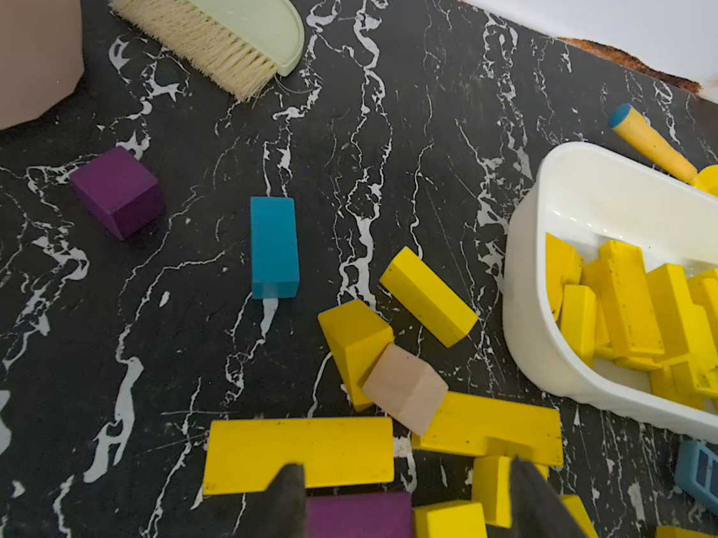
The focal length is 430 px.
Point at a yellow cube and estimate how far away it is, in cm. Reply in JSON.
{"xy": [451, 532], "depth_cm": 20.2}
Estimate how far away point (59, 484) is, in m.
0.187
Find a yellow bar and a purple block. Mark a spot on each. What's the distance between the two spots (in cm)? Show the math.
Yellow bar: pixel (344, 447), depth ≈ 21.6 cm
Purple block: pixel (115, 184), depth ≈ 22.0 cm
Offset across the image ≈ 17.2 cm
Depth offset = 22.0 − 21.6 = 0.4 cm
Distance = √(offset across the image² + depth offset²) = √(17.2² + 0.4²) = 17.2 cm
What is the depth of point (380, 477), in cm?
21.6
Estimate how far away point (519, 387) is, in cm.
27.8
